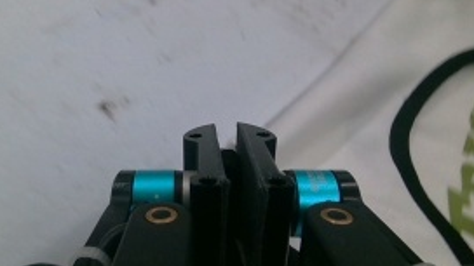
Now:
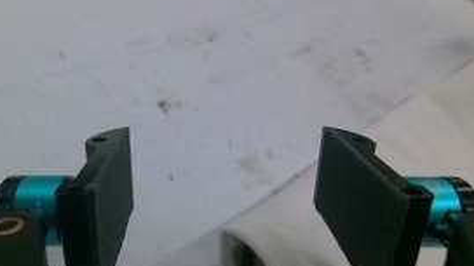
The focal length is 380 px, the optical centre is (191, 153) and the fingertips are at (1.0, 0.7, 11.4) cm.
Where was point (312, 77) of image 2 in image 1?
[283, 27]
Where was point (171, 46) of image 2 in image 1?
[104, 20]
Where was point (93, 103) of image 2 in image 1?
[10, 125]
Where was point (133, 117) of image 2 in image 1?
[68, 133]
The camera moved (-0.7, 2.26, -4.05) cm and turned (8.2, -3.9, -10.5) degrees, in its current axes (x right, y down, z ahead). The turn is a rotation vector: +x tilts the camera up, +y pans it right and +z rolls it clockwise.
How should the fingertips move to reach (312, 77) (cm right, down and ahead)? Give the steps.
Same point in image 1: (283, 27)
Lens distortion: small
With the camera's turn undone = (283, 27) rotated by (-8.2, 3.9, 10.5) degrees = (324, 103)
Disparity in y = 103 - 77 = 26 px
Pixels from centre = 103 - 153 = -50 px
Depth = (focal length * move down - pixels from centre * move ahead) / disparity = (380 * 2.26 - (-50) * (-4.05)) / 26 = (858.8 - 202.5) / 26 = 656.3 / 26 = 25.2 cm
Right of the camera = (x - centre x) * depth / focal length = (312 - 191) * 25.2 / 380 = 8.0 cm
Down from the camera = (y - centre y) * depth / focal length = (77 - 153) * 25.2 / 380 = -5.0 cm
Offset = (right, down, depth) - fingertips = (8.0, -5.0, 25.2) - (1.0, 0.7, 11.4) = (7.0, -5.7, 13.8) cm
If I closed now, would that point be between the fingertips? no
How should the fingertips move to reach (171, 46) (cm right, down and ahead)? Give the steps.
Same point in image 1: (104, 20)
Lens distortion: small
With the camera's turn undone = (104, 20) rotated by (-8.2, 3.9, 10.5) degrees = (153, 69)
Disparity in y = 69 - 46 = 23 px
Pixels from centre = 69 - 153 = -84 px
Depth = (focal length * move down - pixels from centre * move ahead) / disparity = (380 * 2.26 - (-84) * (-4.05)) / 23 = (858.8 - 340.2) / 23 = 518.6 / 23 = 22.5 cm
Right of the camera = (x - centre x) * depth / focal length = (171 - 191) * 22.5 / 380 = -1.2 cm
Down from the camera = (y - centre y) * depth / focal length = (46 - 153) * 22.5 / 380 = -6.3 cm
Offset = (right, down, depth) - fingertips = (-1.2, -6.3, 22.5) - (1.0, 0.7, 11.4) = (-2.2, -7.0, 11.1) cm
If I closed now, would that point be between the fingertips? no
